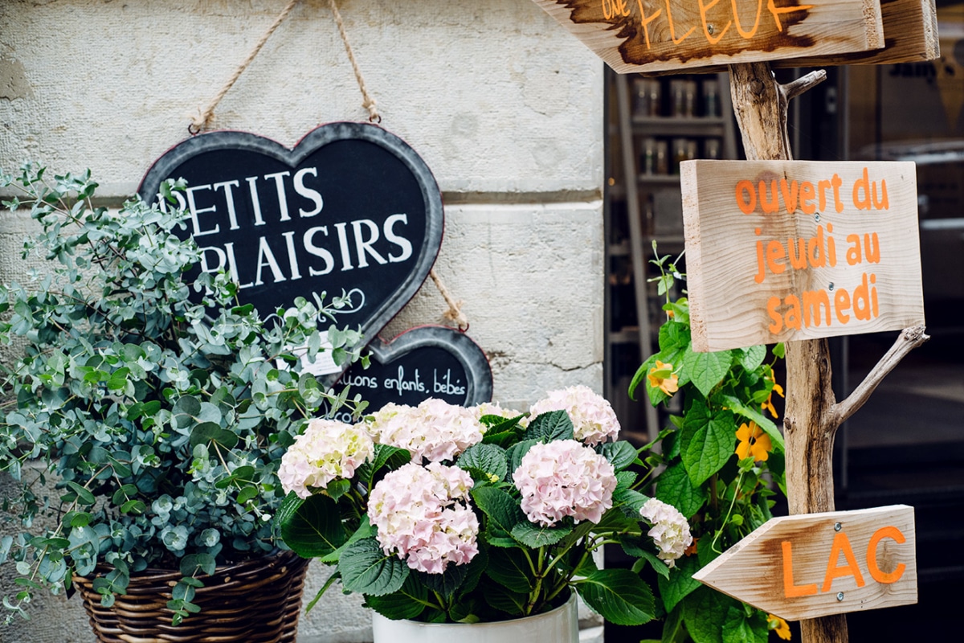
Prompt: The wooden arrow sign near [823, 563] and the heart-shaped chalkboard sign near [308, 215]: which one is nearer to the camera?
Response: wooden arrow sign

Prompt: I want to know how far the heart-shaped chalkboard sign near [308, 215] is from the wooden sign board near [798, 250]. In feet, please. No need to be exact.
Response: 3

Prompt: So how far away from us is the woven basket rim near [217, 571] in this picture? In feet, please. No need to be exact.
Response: 5

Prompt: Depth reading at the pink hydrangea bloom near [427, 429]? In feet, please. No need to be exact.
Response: 5

